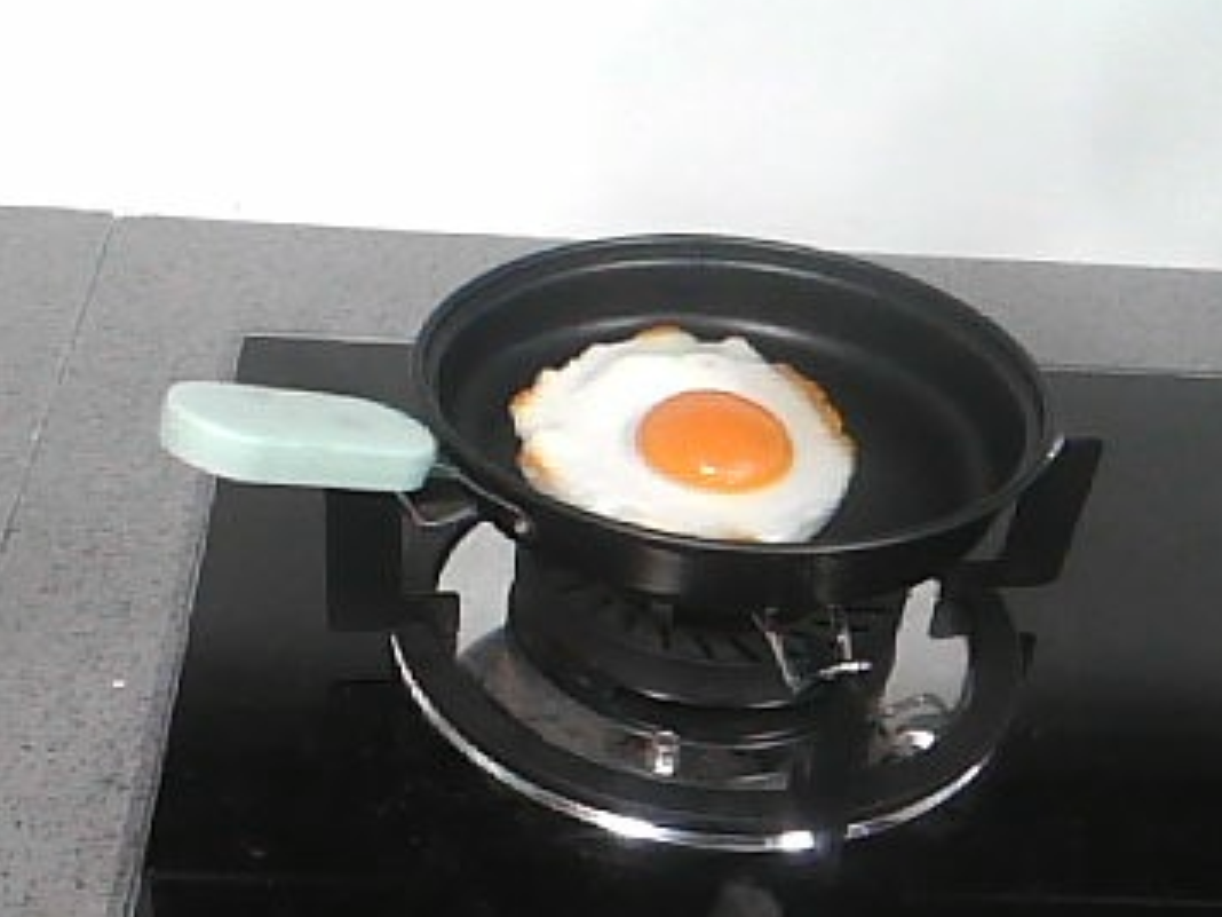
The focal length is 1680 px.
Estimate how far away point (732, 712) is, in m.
0.43
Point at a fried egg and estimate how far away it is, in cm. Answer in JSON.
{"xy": [674, 434], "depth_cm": 43.2}
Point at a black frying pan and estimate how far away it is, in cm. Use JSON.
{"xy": [935, 389], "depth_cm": 46.5}
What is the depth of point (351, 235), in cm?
68.9
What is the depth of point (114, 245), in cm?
67.0
